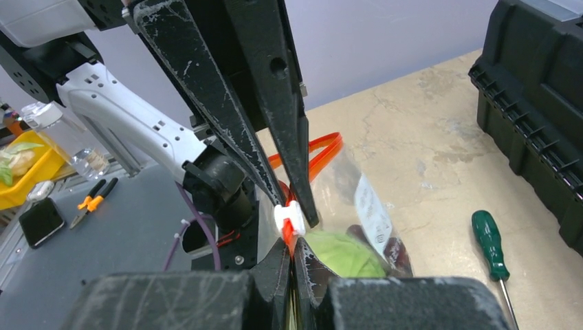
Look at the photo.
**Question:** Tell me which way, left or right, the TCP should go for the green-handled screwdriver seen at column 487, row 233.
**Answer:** right

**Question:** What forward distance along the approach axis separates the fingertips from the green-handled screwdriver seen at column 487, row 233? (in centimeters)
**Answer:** approximately 12 centimeters

